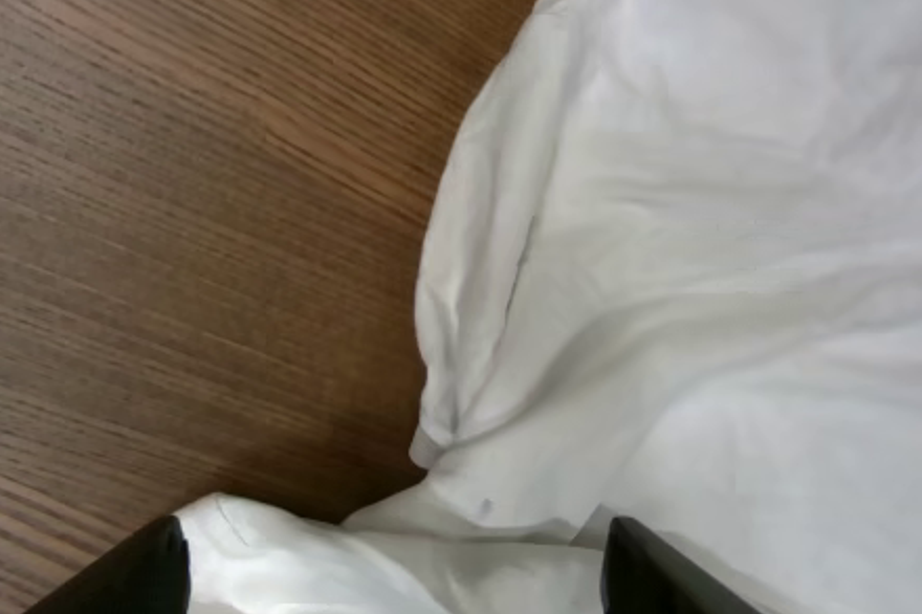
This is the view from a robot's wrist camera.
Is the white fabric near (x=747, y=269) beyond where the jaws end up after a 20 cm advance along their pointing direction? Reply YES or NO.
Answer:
NO
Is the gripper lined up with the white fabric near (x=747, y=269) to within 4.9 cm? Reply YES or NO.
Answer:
NO
